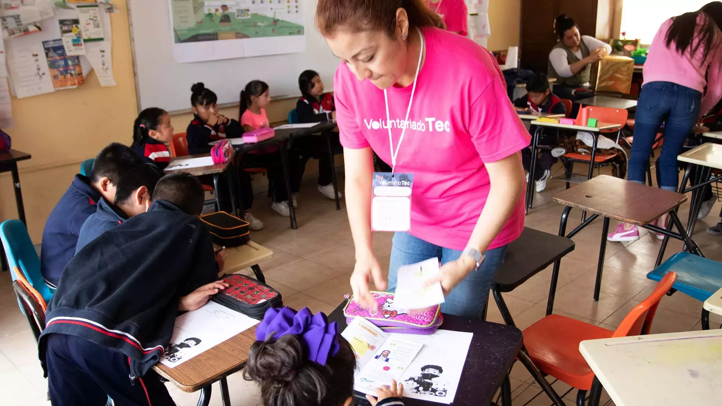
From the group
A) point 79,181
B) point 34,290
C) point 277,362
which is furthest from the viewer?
point 79,181

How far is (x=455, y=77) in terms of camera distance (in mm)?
1226

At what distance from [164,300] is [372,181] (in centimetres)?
72

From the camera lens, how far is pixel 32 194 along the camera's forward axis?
12.5ft

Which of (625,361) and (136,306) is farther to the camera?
(136,306)

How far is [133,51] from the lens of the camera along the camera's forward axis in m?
4.04

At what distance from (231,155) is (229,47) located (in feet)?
4.34

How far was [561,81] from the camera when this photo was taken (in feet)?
20.0

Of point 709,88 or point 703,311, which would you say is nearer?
point 703,311

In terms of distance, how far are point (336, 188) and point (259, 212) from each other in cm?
67

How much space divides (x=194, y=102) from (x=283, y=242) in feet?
4.01

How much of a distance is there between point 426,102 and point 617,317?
208cm

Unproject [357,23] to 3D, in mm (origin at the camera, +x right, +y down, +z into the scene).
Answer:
(-8, -349, 1109)

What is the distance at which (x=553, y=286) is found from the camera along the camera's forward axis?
2.67 m

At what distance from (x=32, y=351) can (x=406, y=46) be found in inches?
97.0

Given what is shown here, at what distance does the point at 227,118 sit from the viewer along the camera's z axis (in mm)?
4488

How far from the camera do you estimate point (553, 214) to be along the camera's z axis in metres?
4.37

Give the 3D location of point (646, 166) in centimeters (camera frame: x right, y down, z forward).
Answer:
(185, -23, 370)

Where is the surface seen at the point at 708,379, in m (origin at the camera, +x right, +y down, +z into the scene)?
(0.74, 0.38, 1.22)

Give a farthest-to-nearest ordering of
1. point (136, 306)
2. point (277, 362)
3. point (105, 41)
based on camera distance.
1. point (105, 41)
2. point (136, 306)
3. point (277, 362)

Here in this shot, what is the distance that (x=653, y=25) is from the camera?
23.6 ft

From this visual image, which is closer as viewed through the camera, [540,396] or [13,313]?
[540,396]

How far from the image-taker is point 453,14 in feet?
12.2
